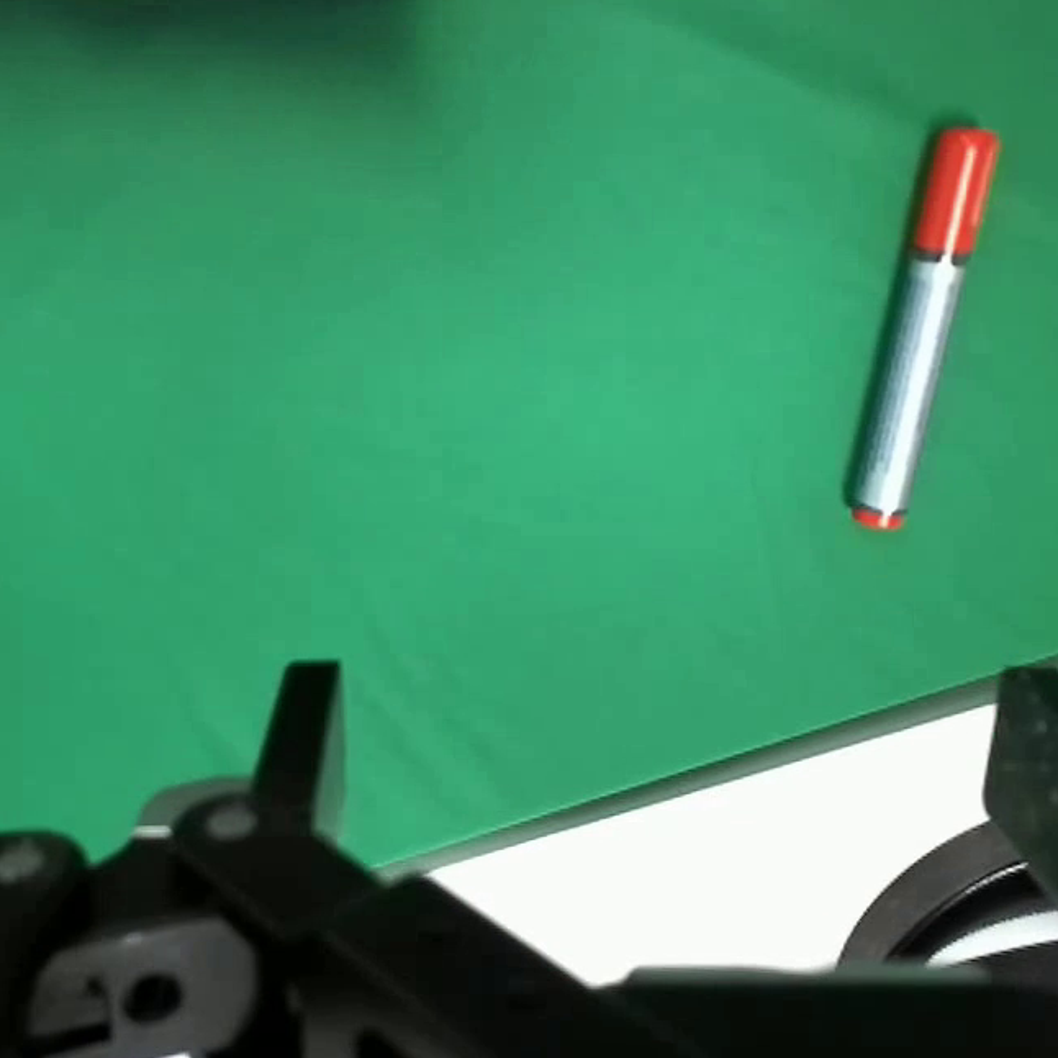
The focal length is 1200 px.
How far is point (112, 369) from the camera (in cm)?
39.1
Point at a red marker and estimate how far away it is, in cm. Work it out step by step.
Location: (917, 349)
Edges: (870, 528), (968, 125)
Size in pixels = √((968 − 870)² + (528 − 125)²) = 415 px
Real size ≈ 13.2 cm
Depth = focal length × real size ÷ size in pixels = 1200 × 13.2 ÷ 415 = 38.2 cm
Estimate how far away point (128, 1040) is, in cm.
11.4
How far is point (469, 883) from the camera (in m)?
0.49
